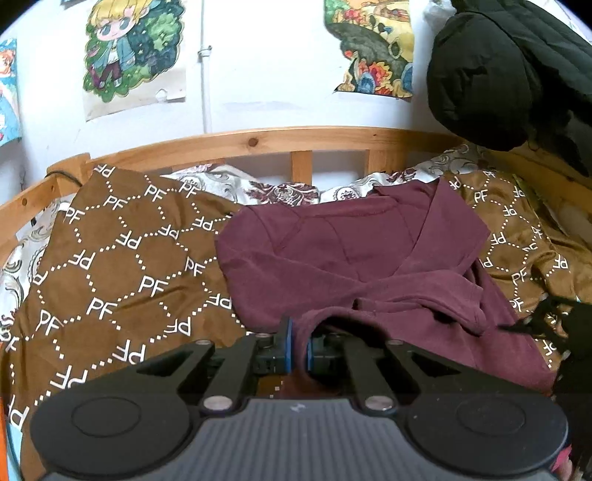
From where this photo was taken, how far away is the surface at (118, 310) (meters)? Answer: About 0.247 m from the camera.
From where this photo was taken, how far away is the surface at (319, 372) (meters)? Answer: About 0.100 m from the camera.
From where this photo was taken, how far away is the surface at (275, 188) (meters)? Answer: About 0.555 m from the camera.
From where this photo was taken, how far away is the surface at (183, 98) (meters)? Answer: About 0.486 m from the camera.
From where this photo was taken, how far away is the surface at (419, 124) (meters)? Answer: About 0.653 m from the camera.
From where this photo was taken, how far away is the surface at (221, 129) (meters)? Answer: About 0.549 m from the camera.
